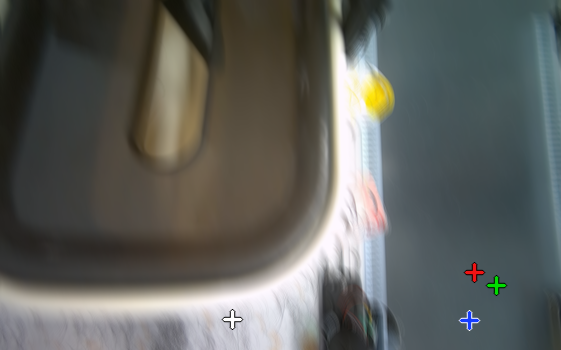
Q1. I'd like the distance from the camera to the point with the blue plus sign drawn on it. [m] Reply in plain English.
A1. The point with the blue plus sign drawn on it is at a depth of 0.370 meters.

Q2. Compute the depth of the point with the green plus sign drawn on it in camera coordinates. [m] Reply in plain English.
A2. Along the camera's viewing axis, the point with the green plus sign drawn on it is 0.373 meters out.

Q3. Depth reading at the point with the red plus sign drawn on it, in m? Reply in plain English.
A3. Looking through the camera, the point with the red plus sign drawn on it is about 0.375 meters away.

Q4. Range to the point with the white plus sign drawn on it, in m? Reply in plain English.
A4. The range from the camera to the point with the white plus sign drawn on it is 0.372 meters.

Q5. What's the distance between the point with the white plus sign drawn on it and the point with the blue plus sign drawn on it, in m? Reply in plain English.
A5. In the real scene, the point with the white plus sign drawn on it and the point with the blue plus sign drawn on it are separated by 0.447 meters, point to point.

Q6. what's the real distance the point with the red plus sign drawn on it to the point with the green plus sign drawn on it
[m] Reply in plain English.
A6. The direct distance between the point with the red plus sign drawn on it and the point with the green plus sign drawn on it works out to 0.046 meters.

